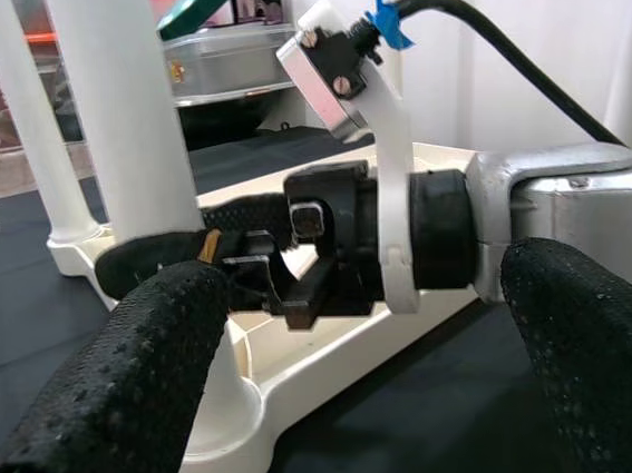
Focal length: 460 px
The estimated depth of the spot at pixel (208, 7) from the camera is nine hundred sixty-two millimetres.
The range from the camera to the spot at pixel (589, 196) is one hundred thirty-eight millimetres.
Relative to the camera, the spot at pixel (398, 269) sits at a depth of one hundred fifty-nine millimetres.
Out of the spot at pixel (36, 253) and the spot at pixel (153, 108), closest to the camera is the spot at pixel (153, 108).
